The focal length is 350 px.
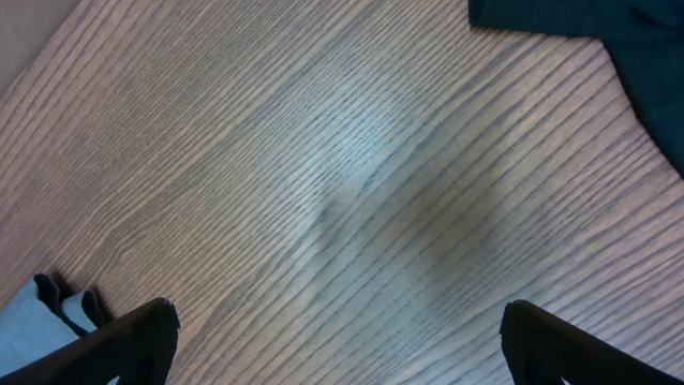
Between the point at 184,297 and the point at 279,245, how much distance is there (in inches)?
3.62

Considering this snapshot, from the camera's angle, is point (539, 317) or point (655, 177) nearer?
point (539, 317)

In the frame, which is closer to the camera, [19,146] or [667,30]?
[667,30]

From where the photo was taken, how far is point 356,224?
25.0cm

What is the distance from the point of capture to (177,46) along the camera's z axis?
10.41 inches

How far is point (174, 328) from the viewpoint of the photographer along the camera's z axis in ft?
0.311

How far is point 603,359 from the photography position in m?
0.061

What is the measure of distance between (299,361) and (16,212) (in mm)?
277

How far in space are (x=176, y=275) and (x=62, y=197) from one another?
0.121 m

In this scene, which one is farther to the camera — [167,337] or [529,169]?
[529,169]

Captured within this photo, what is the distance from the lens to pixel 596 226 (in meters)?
0.225

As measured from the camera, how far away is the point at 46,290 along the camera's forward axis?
0.956 ft

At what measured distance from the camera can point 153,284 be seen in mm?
280

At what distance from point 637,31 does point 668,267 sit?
148mm

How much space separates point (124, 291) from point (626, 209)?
14.74 inches

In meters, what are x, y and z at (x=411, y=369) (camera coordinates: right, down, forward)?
(0.050, 0.127, 0.250)

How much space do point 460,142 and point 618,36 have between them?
11.1 cm

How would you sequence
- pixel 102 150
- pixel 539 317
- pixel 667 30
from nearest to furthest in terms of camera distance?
1. pixel 539 317
2. pixel 667 30
3. pixel 102 150

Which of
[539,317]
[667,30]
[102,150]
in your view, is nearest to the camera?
[539,317]

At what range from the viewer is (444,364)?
246mm

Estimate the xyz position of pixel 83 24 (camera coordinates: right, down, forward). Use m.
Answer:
(-0.210, -0.136, 0.276)

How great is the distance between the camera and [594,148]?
0.223 meters

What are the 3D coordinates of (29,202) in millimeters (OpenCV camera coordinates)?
(-270, 8, 295)
